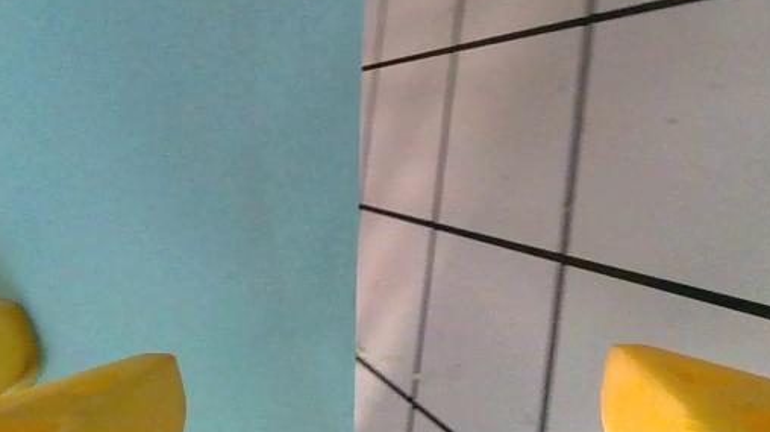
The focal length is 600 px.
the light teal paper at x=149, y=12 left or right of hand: left
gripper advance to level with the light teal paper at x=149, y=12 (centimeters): 4.1
